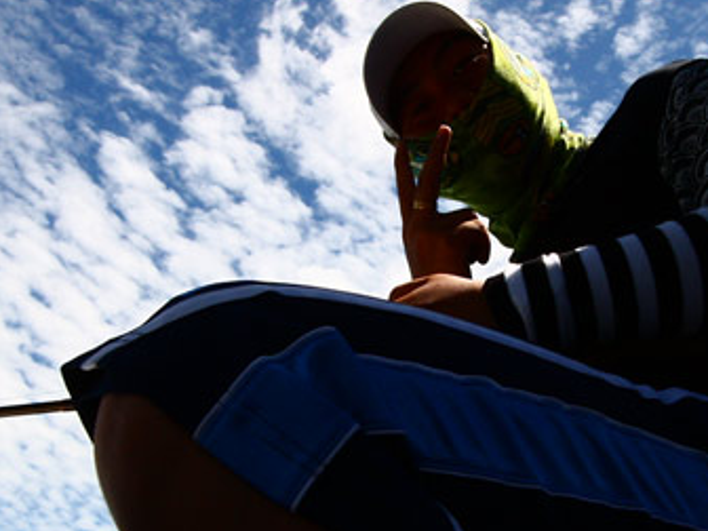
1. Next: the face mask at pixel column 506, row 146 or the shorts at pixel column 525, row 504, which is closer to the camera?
The shorts
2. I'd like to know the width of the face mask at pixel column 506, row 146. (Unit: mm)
199 mm
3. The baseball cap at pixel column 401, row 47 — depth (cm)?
116.3 cm
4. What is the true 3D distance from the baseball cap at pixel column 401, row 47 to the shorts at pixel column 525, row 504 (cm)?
72.0 cm
